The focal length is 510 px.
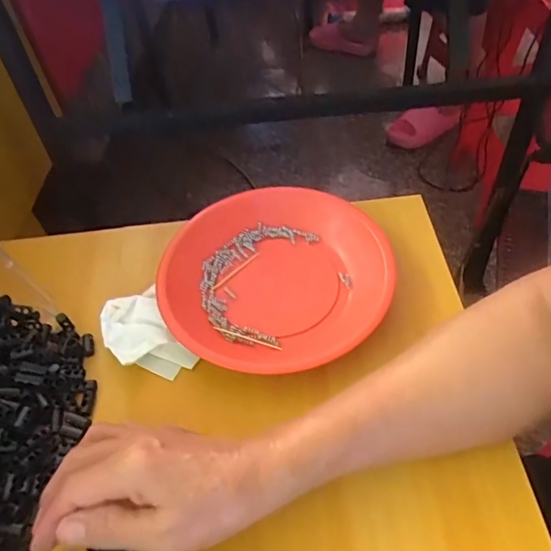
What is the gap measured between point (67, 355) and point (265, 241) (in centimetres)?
19.9

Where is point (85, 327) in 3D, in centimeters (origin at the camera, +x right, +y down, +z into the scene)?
(-18.2, 5.0, 48.5)

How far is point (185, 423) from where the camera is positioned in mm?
393

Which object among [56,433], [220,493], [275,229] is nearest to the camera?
[220,493]

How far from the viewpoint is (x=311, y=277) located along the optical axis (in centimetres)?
45.4

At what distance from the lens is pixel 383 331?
385 mm

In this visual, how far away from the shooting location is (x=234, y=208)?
487mm

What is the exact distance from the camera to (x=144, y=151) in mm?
1189

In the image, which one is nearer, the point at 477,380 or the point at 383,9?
the point at 477,380

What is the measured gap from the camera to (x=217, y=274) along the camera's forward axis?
0.457m

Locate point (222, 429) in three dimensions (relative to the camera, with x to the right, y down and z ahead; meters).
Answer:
(-0.041, 0.119, 0.392)

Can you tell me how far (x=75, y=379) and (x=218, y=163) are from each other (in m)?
0.940

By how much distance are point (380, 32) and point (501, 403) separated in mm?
1975

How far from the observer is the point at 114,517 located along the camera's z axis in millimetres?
289

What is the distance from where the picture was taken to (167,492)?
0.282 m

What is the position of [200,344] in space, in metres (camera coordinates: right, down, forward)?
(-0.058, 0.053, 0.388)

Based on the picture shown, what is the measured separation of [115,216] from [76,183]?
126mm

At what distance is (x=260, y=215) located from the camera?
0.487 meters

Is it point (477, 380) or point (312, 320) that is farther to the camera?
point (312, 320)

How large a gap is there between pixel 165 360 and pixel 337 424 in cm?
16.2

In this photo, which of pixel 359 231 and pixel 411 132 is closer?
pixel 359 231

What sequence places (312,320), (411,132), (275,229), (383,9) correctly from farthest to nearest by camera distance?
(383,9) > (411,132) > (275,229) > (312,320)

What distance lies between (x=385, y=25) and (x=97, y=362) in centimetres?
193.7
